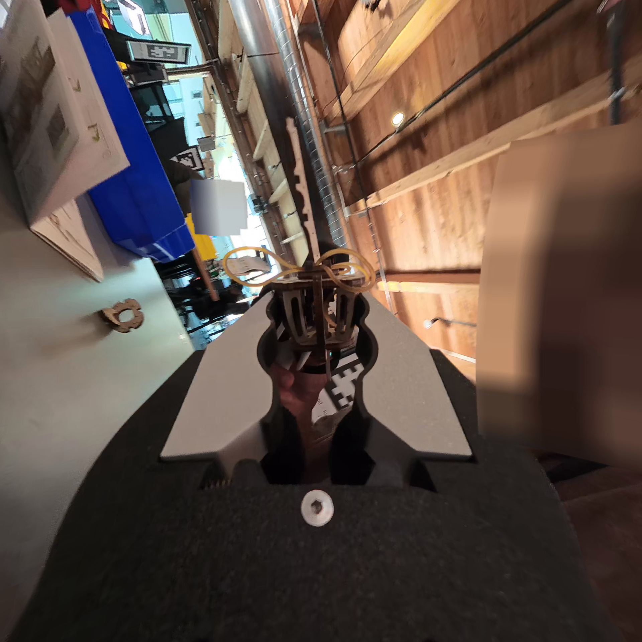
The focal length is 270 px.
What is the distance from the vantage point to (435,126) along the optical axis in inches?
112.17

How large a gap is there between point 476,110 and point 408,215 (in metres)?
1.308

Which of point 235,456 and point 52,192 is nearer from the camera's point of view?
point 235,456

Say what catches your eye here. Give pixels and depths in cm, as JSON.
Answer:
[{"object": "long notched wooden strip", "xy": [301, 187], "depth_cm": 13.4}, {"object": "grey table", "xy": [69, 364], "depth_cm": 17.5}, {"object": "wooden model", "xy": [314, 312], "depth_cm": 13.2}]

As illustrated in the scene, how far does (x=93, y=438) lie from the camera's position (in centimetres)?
16.8

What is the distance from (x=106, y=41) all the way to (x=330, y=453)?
56.8 cm

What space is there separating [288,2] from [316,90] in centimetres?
106.2

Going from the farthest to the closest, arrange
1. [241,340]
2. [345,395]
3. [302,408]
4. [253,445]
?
[345,395] → [302,408] → [241,340] → [253,445]

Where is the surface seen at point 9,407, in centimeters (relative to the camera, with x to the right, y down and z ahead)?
(-14.0, 3.9, 12.2)

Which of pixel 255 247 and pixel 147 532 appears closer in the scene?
pixel 147 532

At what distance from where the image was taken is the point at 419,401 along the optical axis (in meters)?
0.075

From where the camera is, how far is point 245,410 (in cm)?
7.3

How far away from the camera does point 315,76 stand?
3.874 metres

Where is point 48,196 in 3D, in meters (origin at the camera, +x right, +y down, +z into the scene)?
(-0.187, -0.086, 0.185)

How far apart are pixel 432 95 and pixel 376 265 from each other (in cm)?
232.2

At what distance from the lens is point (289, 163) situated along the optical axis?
4.115 metres

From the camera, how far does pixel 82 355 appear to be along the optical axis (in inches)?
7.66

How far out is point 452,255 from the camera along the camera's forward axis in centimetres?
327.9
